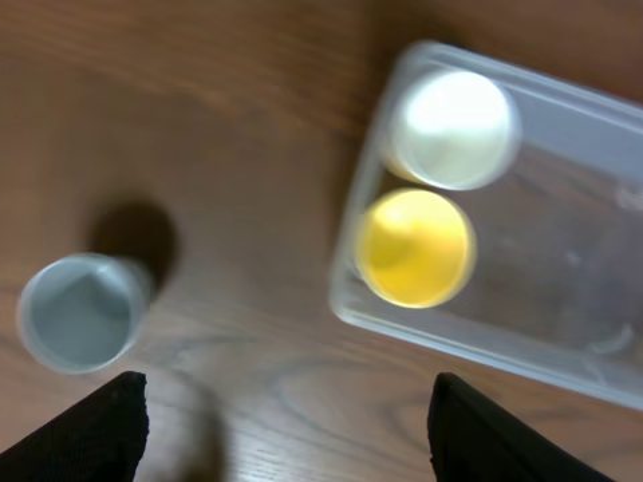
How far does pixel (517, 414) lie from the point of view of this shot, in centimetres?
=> 41 cm
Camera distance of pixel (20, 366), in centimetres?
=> 35 cm
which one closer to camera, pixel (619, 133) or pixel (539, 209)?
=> pixel (619, 133)
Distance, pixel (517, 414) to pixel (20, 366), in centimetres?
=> 44 cm
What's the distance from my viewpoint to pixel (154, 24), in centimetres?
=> 34 cm
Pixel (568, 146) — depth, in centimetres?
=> 39 cm
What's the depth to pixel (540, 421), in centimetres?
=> 41 cm
